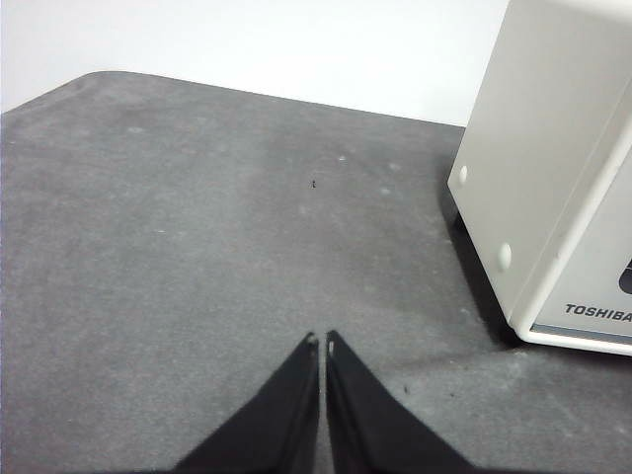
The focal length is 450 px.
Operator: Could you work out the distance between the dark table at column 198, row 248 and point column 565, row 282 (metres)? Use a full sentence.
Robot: As the crow flies, the dark table at column 198, row 248 to point column 565, row 282 is 0.245 m.
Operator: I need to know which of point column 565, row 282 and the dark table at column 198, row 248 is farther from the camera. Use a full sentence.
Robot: Measured from the camera, the farther of point column 565, row 282 and the dark table at column 198, row 248 is the dark table at column 198, row 248.
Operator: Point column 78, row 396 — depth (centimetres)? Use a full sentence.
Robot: The distance between the lens and point column 78, row 396 is 22.3 cm.
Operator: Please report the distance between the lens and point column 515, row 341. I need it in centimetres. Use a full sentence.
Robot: Point column 515, row 341 lies at roughly 30.6 cm from the camera.
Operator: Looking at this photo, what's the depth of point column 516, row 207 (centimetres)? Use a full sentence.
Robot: From where the picture was taken, point column 516, row 207 is about 28.4 cm away.
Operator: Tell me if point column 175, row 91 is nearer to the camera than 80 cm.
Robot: yes
